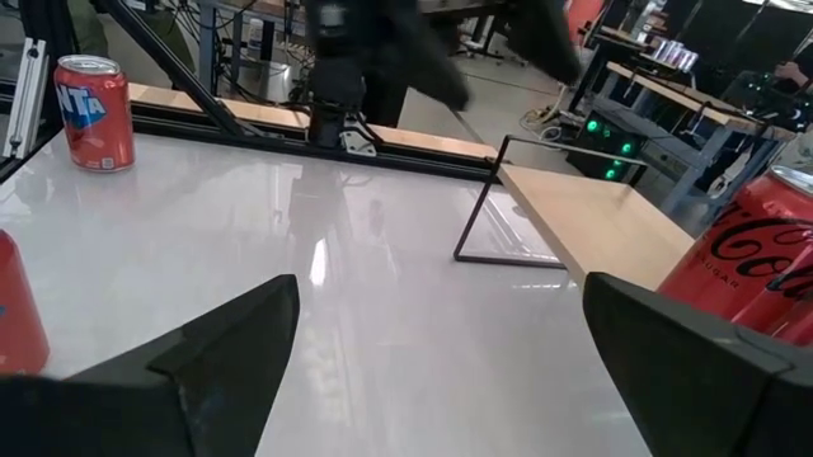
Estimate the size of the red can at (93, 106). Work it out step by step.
Real size: about 12.9 cm
Endpoints: (88, 56), (101, 171)
Size in pixels = sqrt((101 - 88)^2 + (171 - 56)^2) = 116 px
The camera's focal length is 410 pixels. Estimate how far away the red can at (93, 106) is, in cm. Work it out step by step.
Depth = focal length * real size / size in pixels = 410 * 12.9 / 116 = 45.6 cm
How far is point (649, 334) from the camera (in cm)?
8.2
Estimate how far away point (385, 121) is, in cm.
283.8
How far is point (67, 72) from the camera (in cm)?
43.2
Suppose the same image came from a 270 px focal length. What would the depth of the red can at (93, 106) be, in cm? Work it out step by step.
Depth = focal length * real size / size in pixels = 270 * 12.9 / 116 = 30.0 cm
